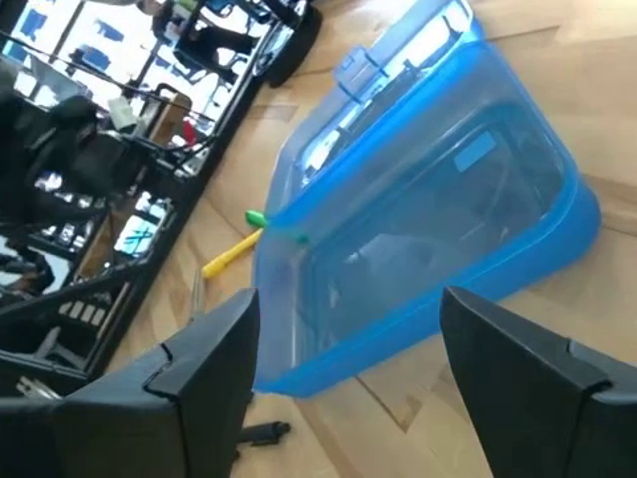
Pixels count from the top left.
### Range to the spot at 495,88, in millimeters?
246

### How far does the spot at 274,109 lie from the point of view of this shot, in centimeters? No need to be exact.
59

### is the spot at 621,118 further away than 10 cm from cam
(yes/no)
Yes

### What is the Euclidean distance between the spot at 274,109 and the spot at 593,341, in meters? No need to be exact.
0.51

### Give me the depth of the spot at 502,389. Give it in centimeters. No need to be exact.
8

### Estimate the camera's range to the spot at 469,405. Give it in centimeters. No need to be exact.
9

